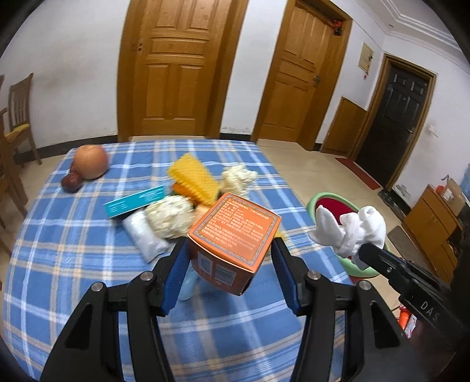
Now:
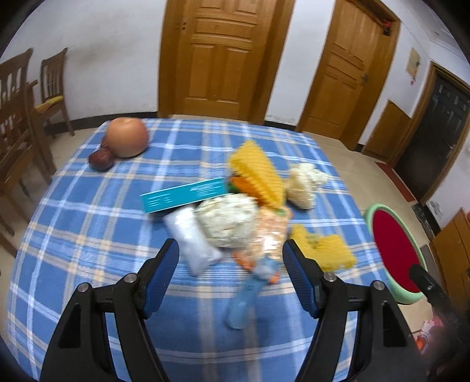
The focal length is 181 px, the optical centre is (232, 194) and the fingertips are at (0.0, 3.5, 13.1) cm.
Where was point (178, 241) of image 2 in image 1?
[133, 237]
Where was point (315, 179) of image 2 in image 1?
[243, 177]
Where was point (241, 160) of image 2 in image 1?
[178, 169]
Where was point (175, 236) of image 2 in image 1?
[131, 233]
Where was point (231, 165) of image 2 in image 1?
[171, 175]
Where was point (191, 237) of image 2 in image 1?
[142, 232]
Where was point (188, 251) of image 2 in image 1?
[140, 242]
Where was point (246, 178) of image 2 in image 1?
[181, 184]
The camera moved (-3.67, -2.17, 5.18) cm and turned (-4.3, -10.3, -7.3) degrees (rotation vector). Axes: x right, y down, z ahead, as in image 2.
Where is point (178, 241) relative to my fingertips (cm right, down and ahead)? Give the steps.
Same point in image 1: (133, 237)
Lens distortion: large, but it has little effect on this depth
Corrected for the turn = (133, 237) rotated by (4.3, 10.3, 7.3) degrees = (169, 210)
Shift in y = 210 - 241 = -31 px
Pixels from centre = 210 - 194 = 16 px
Depth = (focal length * move down - pixels from centre * move ahead) / shift = (181 * (-2.17) - 16 * 5.18) / (-31) = (-392.77 - 82.88) / (-31) = -475.65 / (-31) = 15.3 cm
Right of the camera: about -4.9 cm
Down from the camera: about 4.2 cm
From the fingertips = (right, down, depth) - fingertips = (-4.9, 4.2, 15.3) - (0.0, 3.5, 13.1) = (-4.9, 0.7, 2.2) cm
Between the fingers? no
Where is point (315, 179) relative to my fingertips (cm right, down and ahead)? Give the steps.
Same point in image 1: (243, 177)
Lens distortion: too large to triangulate
Depth by eye: about 21.6 cm
Right of the camera: about 10.6 cm
Down from the camera: about -1.9 cm
From the fingertips = (right, down, depth) - fingertips = (10.6, -1.9, 21.6) - (0.0, 3.5, 13.1) = (10.6, -5.4, 8.5) cm
Between the fingers? no
